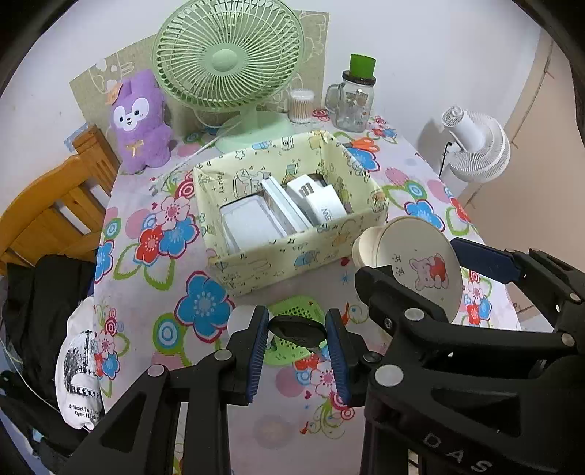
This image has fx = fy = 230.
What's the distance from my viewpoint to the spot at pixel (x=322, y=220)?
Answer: around 0.281 m
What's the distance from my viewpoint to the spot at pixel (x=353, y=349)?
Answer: around 0.078 m
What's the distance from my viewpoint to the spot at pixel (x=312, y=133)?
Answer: around 0.282 m
